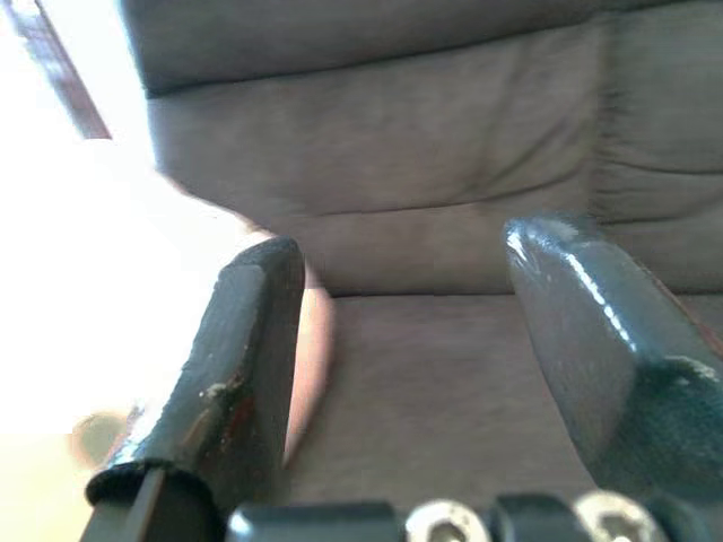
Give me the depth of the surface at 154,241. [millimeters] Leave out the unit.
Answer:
410
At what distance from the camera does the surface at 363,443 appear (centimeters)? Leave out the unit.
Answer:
43.6
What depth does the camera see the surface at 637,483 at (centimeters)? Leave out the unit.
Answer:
6.1
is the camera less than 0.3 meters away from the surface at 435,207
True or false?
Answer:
false
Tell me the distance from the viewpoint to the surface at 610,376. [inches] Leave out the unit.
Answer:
2.5
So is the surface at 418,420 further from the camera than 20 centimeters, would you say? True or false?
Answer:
true
